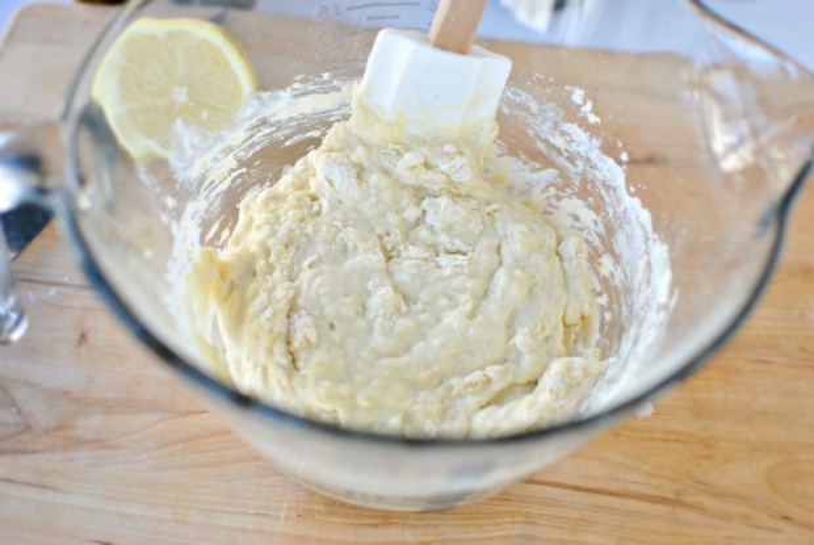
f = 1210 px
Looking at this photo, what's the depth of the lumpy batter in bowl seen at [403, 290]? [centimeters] Looking through the camera, the lumpy batter in bowl seen at [403, 290] is about 43.3 centimeters away.
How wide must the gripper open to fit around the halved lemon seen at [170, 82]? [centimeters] The breadth of the halved lemon seen at [170, 82] is about 5.4 centimeters.
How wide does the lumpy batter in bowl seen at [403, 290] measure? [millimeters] In reality, the lumpy batter in bowl seen at [403, 290] is 143 millimeters wide.
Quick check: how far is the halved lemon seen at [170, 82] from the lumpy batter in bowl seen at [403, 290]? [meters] In the real scene, the halved lemon seen at [170, 82] and the lumpy batter in bowl seen at [403, 290] are separated by 0.113 meters, point to point.
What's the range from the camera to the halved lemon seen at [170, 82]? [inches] From where the picture was taken, the halved lemon seen at [170, 82] is about 17.2 inches away.
